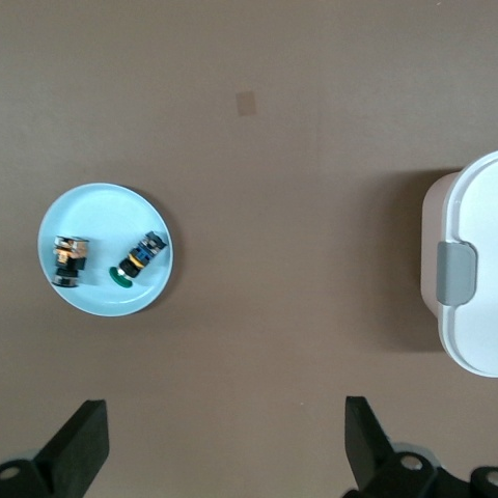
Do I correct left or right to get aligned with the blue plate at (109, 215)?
With respect to the fingers, the blue plate is located on the left.
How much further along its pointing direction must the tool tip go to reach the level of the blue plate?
For the fingertips to be even with the blue plate, the arm must advance 39.6 centimetres.
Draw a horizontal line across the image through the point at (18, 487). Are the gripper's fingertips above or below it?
The gripper's fingertips appear above the point at (18, 487) in the image.
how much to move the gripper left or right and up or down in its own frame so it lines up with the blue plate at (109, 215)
Aligning the claw with the blue plate at (109, 215) in the gripper's own frame takes 19.0 centimetres left and 8.1 centimetres up.
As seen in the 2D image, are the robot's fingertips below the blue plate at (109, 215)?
Yes.
